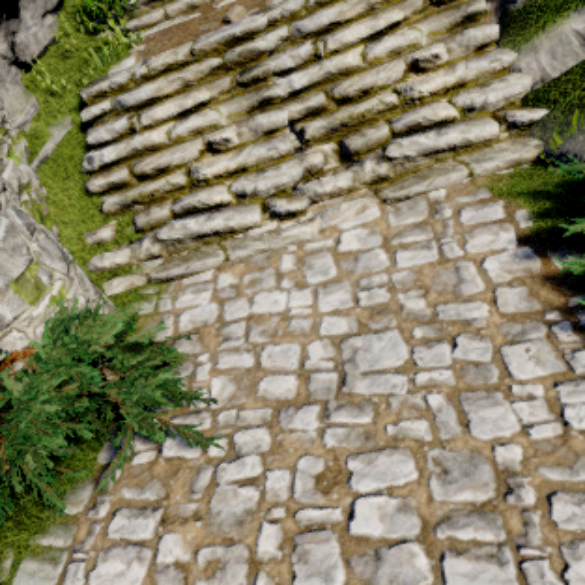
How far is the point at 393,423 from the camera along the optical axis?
171 inches

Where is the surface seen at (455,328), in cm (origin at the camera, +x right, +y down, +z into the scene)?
(122, 26, 492)

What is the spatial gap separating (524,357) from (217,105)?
4.40 metres

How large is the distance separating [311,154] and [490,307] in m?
2.56

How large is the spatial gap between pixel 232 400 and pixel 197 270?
183 centimetres

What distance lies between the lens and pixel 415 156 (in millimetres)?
6128

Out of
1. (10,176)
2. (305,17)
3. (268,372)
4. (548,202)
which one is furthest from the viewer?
(305,17)

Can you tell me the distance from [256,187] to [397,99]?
173 cm

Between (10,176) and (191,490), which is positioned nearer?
(191,490)

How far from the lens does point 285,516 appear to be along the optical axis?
393 centimetres

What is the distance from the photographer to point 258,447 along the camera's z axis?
4406 millimetres

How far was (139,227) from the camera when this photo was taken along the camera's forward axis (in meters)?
6.59

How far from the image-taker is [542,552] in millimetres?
3476

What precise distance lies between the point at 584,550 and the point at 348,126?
446 cm

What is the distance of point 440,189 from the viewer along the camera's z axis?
19.7ft

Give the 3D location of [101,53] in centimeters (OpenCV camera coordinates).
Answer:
(-284, -355, 840)

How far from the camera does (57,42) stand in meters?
8.56

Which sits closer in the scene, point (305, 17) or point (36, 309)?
point (36, 309)

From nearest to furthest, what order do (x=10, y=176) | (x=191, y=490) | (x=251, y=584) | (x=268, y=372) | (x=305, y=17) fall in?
(x=251, y=584) → (x=191, y=490) → (x=268, y=372) → (x=10, y=176) → (x=305, y=17)

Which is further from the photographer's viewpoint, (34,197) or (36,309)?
(34,197)

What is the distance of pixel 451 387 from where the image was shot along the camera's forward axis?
14.7 feet

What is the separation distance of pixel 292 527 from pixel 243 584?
1.47 feet

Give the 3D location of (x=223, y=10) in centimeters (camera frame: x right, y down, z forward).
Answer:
(-99, -392, 809)
